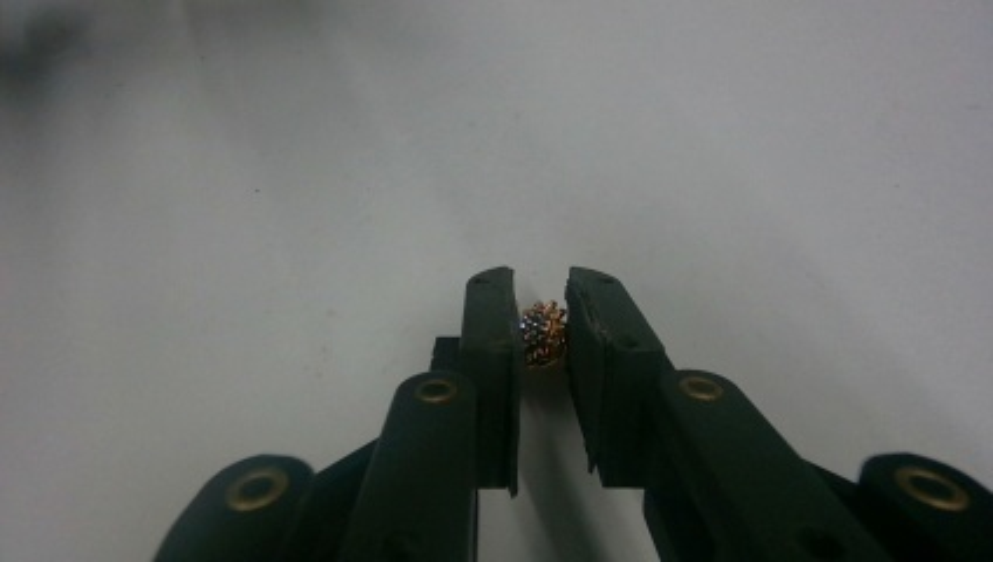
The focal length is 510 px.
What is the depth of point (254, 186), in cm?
14.7
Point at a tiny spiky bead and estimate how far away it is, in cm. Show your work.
Location: (544, 333)
Endpoints: (543, 303), (543, 366)
Size in pixels = 366 - 303 = 63 px
True size: about 1.2 cm
Distance = focal length * true size / size in pixels = 510 * 1.2 / 63 = 9.7 cm
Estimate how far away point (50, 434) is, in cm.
11.5
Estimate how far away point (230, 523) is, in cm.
5.2
